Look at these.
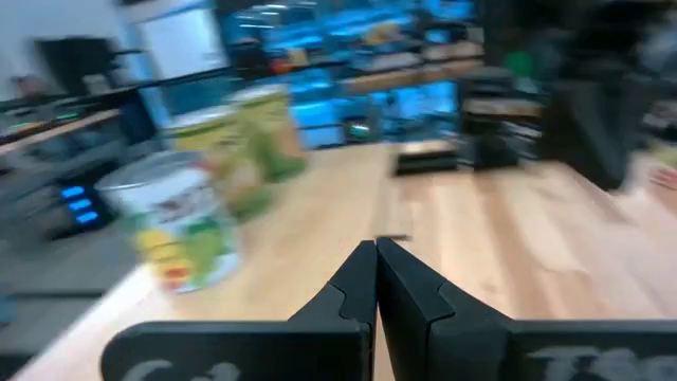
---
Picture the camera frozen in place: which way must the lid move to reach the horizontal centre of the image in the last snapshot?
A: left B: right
B

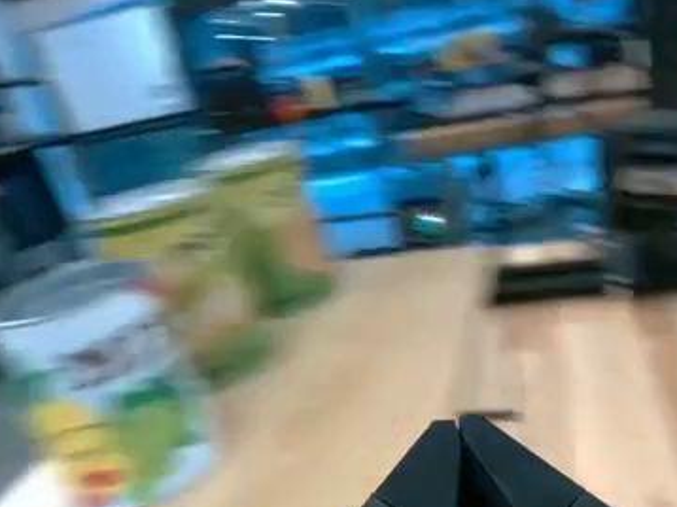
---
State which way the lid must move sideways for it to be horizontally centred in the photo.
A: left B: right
B

